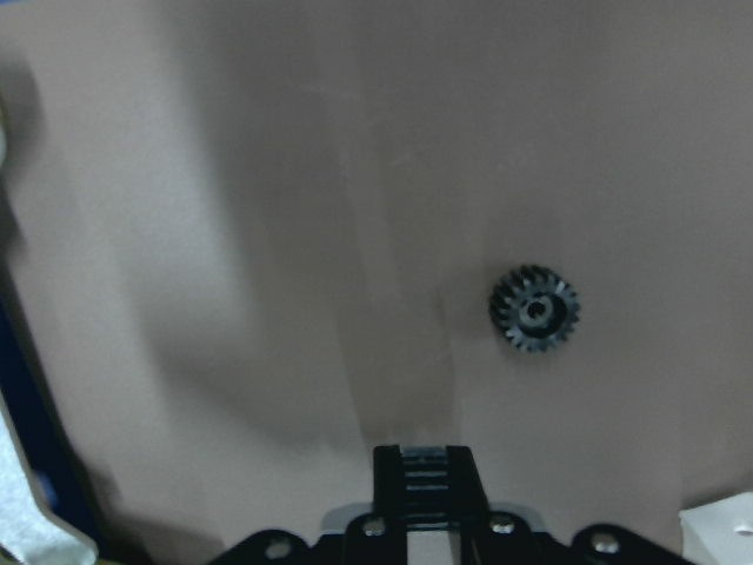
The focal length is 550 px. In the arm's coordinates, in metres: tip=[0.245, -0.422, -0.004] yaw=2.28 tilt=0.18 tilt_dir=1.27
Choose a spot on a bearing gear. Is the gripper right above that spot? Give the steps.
Bearing gear: at (534, 306)
Where the gripper would land: (419, 473)
Gap right in the image: about 0.030 m
Gap up in the image: about 0.053 m
Image right, in the arm's axes = (cos(yaw), sin(yaw)) = (cos(2.28), sin(2.28)) = (-0.651, 0.759)
Image up, in the arm's axes = (-sin(yaw), cos(yaw)) = (-0.759, -0.651)
Move = gap right * image right + gap up * image up = 0.030 * (-0.651, 0.759) + 0.053 * (-0.759, -0.651) = (-0.060, -0.012) m
New position = tip + move = (0.245, -0.422) + (-0.060, -0.012) = (0.185, -0.434) m
Distance to move = sqrt((-0.060)^2 + (-0.012)^2) = 0.061 m
Lined up (within 0.02 m)? 0.061 >= 0.02, so no
